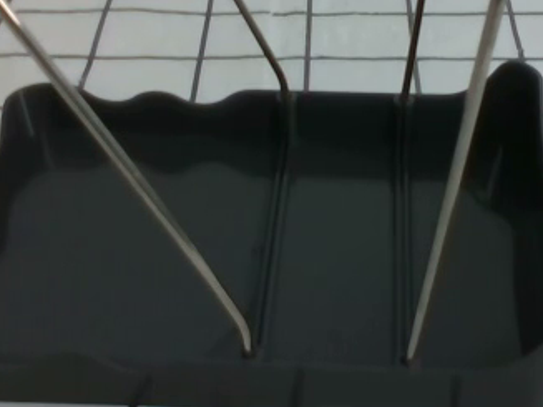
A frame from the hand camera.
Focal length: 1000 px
Estimate the distance that separates the rack located at (271, 241) and the point at (40, 346). Tell me briefly.
approx 0.09 m

Who's closer to the camera, the point at (314, 73) or the rack located at (271, 241)? Tell me briefly.
The rack located at (271, 241).

What is the distance between the camera and the point at (40, 346)? Answer in a sentence.
It's roughly 0.33 m from the lens.

Could you estimate how far the point at (127, 156) is from the camera? Tell me briefly.
Looks like 0.39 m.

The point at (259, 253) vs the point at (25, 361): is the first one nearer the camera?
no

What's the depth of the point at (251, 341) in this frame? Tell me briefly.
Close to 0.32 m.

what depth is the point at (100, 39) at
Answer in a sentence.
I'd say 0.47 m.

